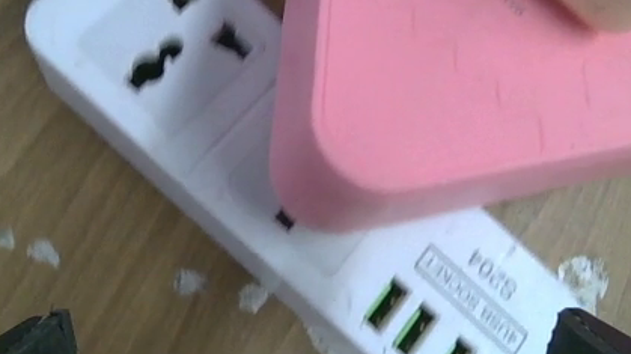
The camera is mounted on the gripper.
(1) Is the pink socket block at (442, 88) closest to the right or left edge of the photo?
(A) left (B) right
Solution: (B)
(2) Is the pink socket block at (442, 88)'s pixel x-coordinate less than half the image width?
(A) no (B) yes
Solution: (A)
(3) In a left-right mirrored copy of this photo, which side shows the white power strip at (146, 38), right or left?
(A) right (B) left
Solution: (A)
